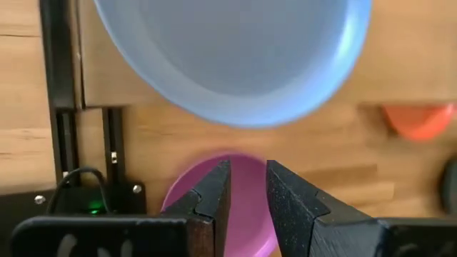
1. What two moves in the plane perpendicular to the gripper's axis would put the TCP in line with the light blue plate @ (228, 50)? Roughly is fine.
0.01 m left, 0.05 m up
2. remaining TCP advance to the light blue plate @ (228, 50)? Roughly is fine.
0.10 m
